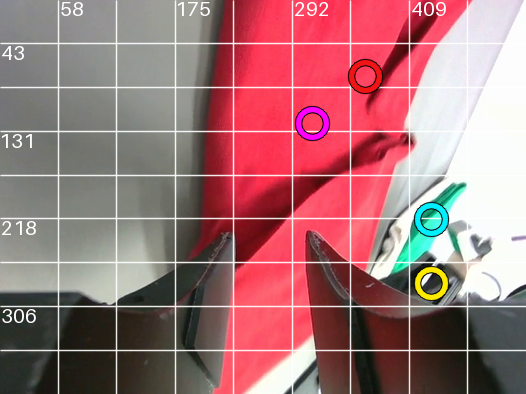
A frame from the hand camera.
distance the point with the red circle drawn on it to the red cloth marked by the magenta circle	2.2 inches
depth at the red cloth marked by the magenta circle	7.6 inches
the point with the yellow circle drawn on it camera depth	15.4 inches
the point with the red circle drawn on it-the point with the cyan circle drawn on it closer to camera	The point with the red circle drawn on it
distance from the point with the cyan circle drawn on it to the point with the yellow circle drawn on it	6.2 inches
